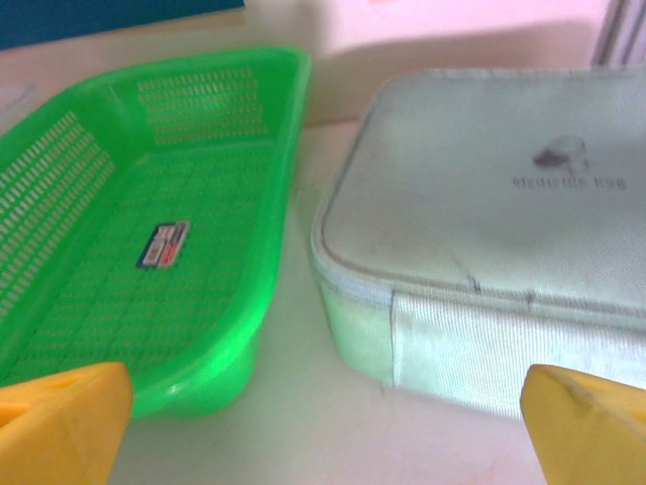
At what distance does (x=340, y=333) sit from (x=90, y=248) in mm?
272

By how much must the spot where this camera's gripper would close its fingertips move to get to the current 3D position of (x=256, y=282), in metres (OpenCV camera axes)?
(-0.030, -0.016, 0.082)

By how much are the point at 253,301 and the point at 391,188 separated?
0.103 meters

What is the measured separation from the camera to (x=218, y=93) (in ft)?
1.396

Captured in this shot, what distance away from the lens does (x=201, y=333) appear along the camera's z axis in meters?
0.276

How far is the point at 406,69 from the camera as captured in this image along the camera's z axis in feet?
1.506

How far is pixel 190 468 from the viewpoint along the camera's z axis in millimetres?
218

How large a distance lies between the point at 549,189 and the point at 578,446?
162mm

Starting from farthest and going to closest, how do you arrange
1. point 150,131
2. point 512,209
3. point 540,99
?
point 150,131
point 540,99
point 512,209

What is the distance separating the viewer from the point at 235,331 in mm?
162

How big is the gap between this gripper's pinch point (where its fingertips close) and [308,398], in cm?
15.5

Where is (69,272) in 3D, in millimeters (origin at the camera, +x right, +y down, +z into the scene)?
(-221, 26, 345)

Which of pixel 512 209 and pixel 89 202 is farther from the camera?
pixel 89 202

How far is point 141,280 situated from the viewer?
1.062ft

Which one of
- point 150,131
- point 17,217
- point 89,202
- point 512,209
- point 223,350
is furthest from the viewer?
point 150,131

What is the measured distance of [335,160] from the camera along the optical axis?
0.419 metres

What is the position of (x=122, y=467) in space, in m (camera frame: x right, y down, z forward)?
(-0.113, 0.128, 0.224)

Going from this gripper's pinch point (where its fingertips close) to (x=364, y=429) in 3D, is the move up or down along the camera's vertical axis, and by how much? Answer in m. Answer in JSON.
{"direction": "down", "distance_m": 0.070}

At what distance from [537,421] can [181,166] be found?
1.402 ft

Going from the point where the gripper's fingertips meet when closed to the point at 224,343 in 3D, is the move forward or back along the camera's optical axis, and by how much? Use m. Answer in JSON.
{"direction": "forward", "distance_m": 0.065}

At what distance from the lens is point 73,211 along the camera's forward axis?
37.7 centimetres

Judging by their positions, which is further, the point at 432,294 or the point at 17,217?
the point at 17,217

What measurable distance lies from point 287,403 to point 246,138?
12.10 inches

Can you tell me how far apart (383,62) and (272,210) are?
0.325m

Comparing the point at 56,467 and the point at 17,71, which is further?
the point at 17,71

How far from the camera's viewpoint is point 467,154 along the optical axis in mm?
239

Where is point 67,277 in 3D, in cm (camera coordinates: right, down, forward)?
(-22.0, 3.0, 34.1)
